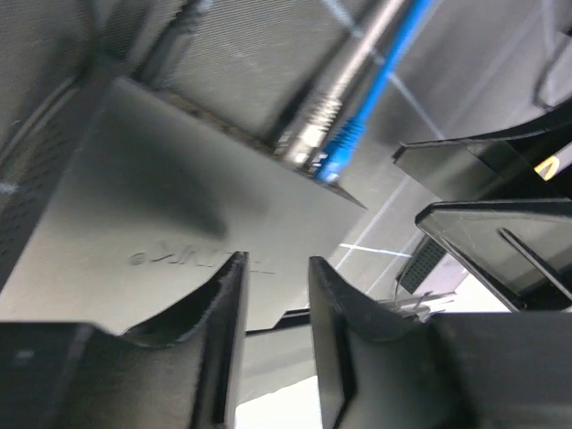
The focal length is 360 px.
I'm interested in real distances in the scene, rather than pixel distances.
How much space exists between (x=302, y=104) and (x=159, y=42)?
7.0cm

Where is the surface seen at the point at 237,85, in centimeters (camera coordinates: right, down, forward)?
(-1.8, -4.9, 13.6)

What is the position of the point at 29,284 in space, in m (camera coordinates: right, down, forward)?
(-0.076, 0.021, 0.106)

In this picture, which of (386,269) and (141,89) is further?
(386,269)

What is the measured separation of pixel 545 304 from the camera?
17.3 centimetres

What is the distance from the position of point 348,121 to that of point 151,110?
108 mm

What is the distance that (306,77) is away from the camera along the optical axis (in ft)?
0.51

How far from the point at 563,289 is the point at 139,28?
0.20m

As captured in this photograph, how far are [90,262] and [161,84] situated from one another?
0.06m

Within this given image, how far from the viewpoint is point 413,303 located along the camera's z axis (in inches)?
21.76

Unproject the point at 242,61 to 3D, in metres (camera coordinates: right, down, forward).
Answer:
(-0.016, -0.056, 0.131)

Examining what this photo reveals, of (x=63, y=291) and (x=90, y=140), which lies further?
(x=63, y=291)

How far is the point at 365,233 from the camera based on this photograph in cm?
29.4

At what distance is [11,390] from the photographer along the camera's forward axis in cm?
3.0

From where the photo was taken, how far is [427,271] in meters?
0.41

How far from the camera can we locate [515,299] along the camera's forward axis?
17.8 centimetres

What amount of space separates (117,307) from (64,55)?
87 millimetres

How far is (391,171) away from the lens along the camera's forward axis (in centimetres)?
25.4

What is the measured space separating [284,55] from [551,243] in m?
0.15

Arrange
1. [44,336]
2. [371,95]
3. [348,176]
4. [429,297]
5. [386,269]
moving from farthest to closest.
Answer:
1. [429,297]
2. [386,269]
3. [348,176]
4. [371,95]
5. [44,336]

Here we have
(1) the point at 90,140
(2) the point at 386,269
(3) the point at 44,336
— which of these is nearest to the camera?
(3) the point at 44,336

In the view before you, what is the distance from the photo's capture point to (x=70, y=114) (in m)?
0.10
